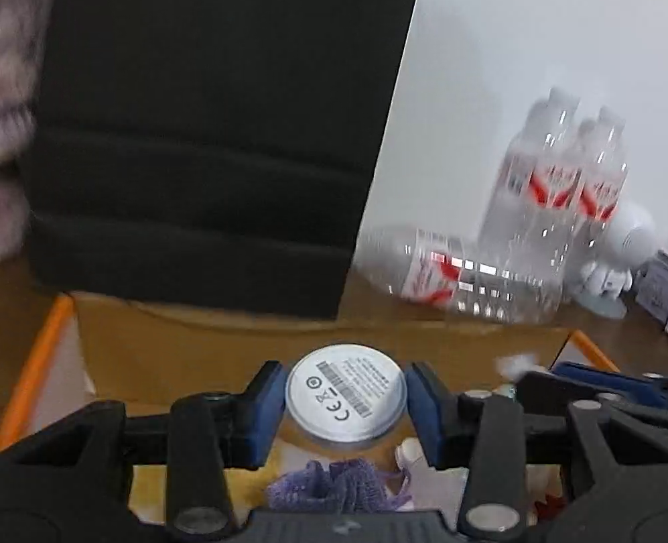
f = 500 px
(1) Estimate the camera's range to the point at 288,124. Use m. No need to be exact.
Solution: 0.34m.
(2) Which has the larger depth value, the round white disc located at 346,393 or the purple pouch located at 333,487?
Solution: The purple pouch.
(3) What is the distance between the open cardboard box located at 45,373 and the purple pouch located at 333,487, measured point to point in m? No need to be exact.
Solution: 0.13m.
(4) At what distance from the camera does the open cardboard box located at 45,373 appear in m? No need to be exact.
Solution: 0.19m.
